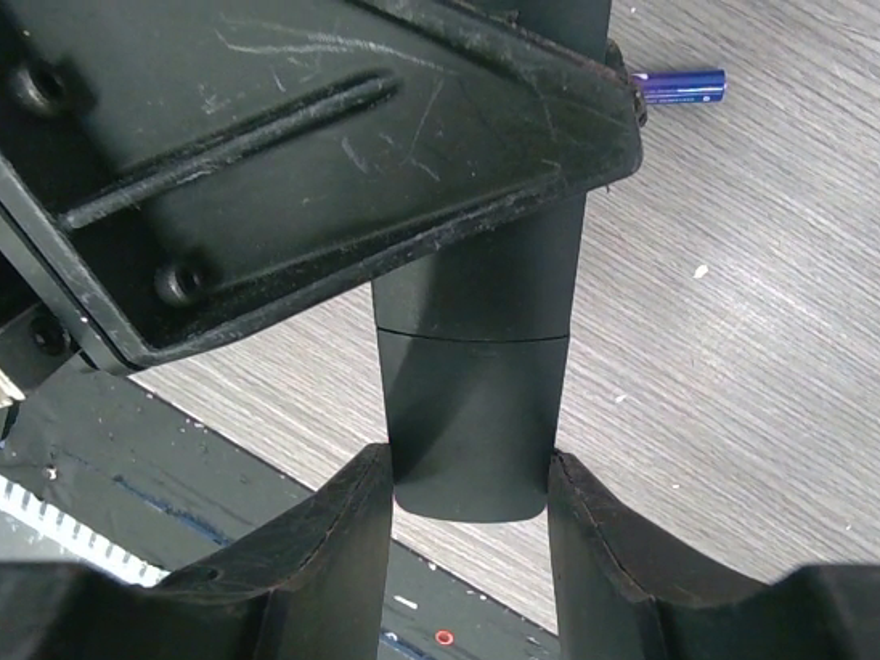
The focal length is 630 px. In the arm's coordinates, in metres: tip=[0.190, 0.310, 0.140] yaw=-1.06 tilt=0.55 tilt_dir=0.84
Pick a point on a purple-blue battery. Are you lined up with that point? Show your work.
Purple-blue battery: pixel (660, 87)
Going straight down, the gripper lands at: (470, 460)
Error right in the picture ≈ 0.041 m
Error up in the picture ≈ 0.090 m
Picture right, in the arm's axes = (cos(yaw), sin(yaw)) = (cos(-1.06), sin(-1.06)) = (0.489, -0.872)
Picture up, in the arm's axes = (-sin(yaw), cos(yaw)) = (0.872, 0.489)
Move = error right × picture right + error up × picture up = 0.041 × (0.489, -0.872) + 0.090 × (0.872, 0.489) = (0.099, 0.008) m
New position = tip + move = (0.190, 0.310) + (0.099, 0.008) = (0.289, 0.318) m
Length of the move = √(0.099² + 0.008²) = 0.099 m
Lined up (within 0.02 m)? 0.099 ≥ 0.02, so no
